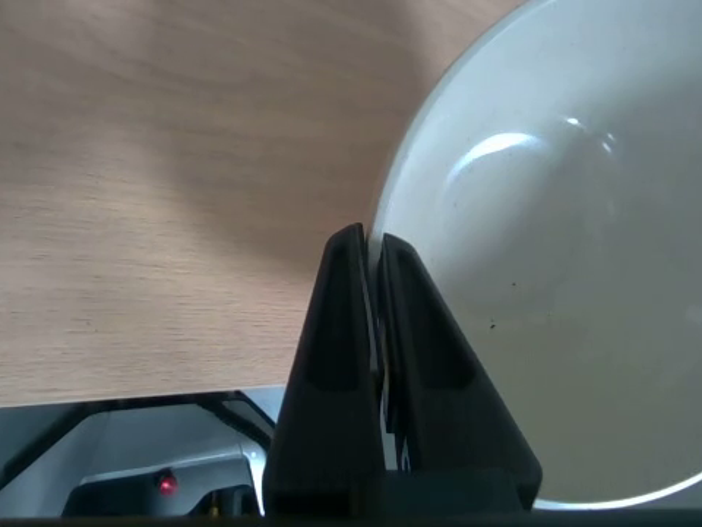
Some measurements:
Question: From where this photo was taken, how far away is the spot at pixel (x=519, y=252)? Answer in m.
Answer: 0.161 meters

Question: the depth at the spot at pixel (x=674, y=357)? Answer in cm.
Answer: 15.4 centimeters

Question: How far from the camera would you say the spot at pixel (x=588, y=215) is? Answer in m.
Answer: 0.163 meters

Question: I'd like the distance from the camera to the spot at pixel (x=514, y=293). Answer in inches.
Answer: 6.4 inches

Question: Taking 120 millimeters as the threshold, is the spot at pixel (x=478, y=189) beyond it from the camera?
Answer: Yes

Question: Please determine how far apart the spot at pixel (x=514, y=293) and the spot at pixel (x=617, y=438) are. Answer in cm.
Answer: 5.3 centimeters

